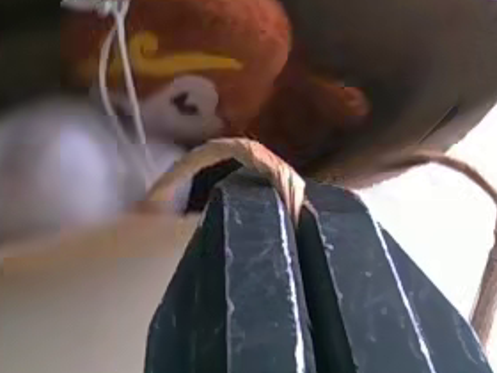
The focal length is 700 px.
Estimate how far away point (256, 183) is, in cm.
8.7
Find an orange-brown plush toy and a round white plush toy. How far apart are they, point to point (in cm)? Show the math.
Orange-brown plush toy: at (217, 71), depth ≈ 23.1 cm
Round white plush toy: at (47, 167), depth ≈ 21.1 cm
Difference across the image ≈ 5.9 cm
Depth difference = 23.1 - 21.1 = 2.0 cm
Total distance = √(difference across the image² + depth difference²) = √(5.9² + 2.0²) = 6.2 cm
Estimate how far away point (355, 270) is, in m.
0.069
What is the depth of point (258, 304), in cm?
6.4
